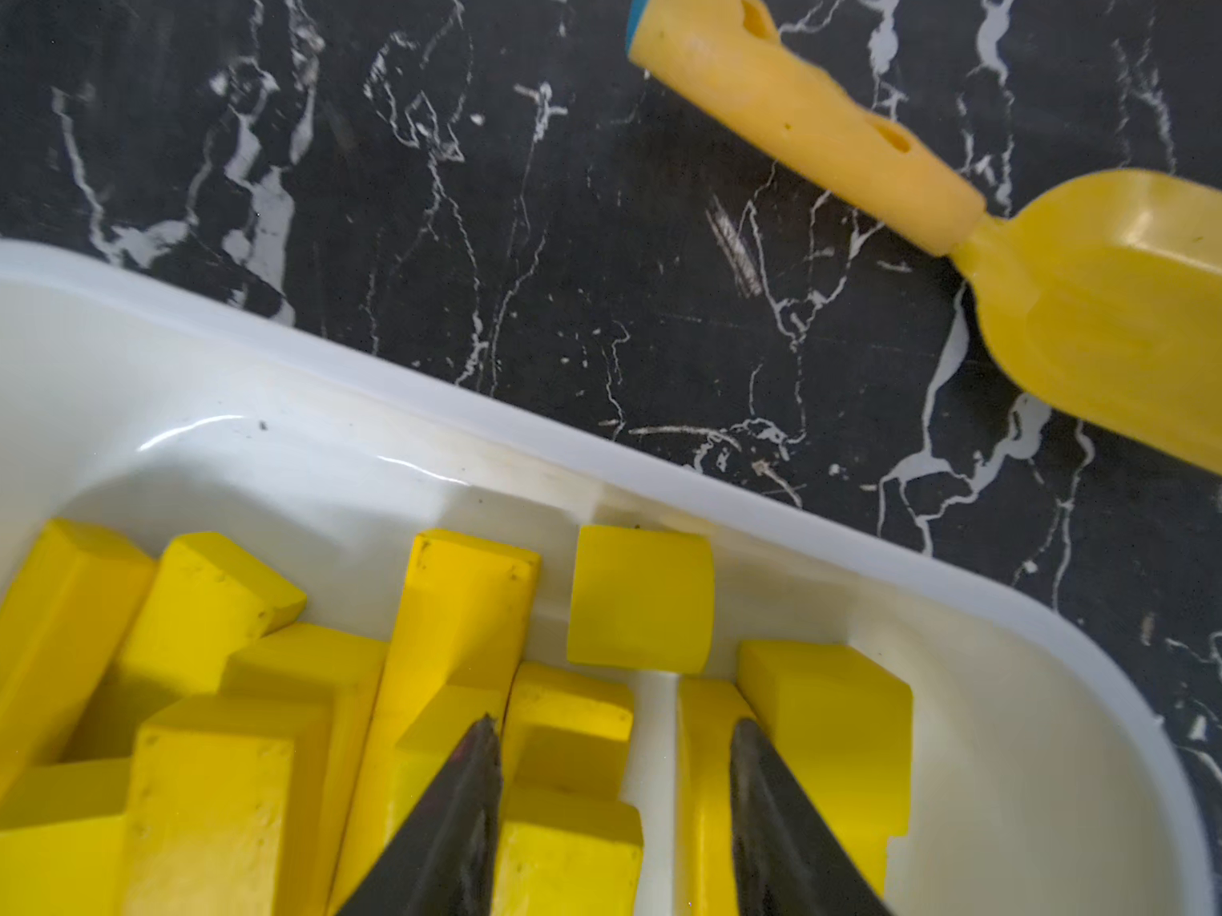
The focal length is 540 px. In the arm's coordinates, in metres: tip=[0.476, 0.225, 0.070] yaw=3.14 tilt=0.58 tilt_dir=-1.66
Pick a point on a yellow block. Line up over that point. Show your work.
Yellow block: pixel (643, 590)
Where the gripper would land: (612, 683)
Offset right in the image ≈ 0.005 m
Offset up in the image ≈ 0.023 m
Image right, in the arm's axes = (cos(yaw), sin(yaw)) = (cos(3.14), sin(3.14)) = (-1.000, 0.002)
Image up, in the arm's axes = (-sin(yaw), cos(yaw)) = (-0.002, -1.000)
Move = offset right × image right + offset up × image up = 0.005 × (-1.000, 0.002) + 0.023 × (-0.002, -1.000) = (-0.005, -0.023) m
New position = tip + move = (0.476, 0.225) + (-0.005, -0.023) = (0.471, 0.202) m
Length of the move = √((-0.005)² + (-0.023)²) = 0.024 m
Already lined up (within 0.02 m)? 0.024 ≥ 0.02, so no
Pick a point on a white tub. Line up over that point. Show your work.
White tub: pixel (71, 389)
Where the gripper would land: (612, 683)
Offset right in the image ≈ -0.104 m
Offset up in the image ≈ 0.059 m
Image right, in the arm's axes = (cos(yaw), sin(yaw)) = (cos(3.14), sin(3.14)) = (-1.000, 0.002)
Image up, in the arm's axes = (-sin(yaw), cos(yaw)) = (-0.002, -1.000)
Move = offset right × image right + offset up × image up = -0.104 × (-1.000, 0.002) + 0.059 × (-0.002, -1.000) = (0.104, -0.059) m
New position = tip + move = (0.476, 0.225) + (0.104, -0.059) = (0.580, 0.166) m
Length of the move = √(0.104² + (-0.059)²) = 0.120 m
Already lined up (within 0.02 m)? 0.120 ≥ 0.02, so no
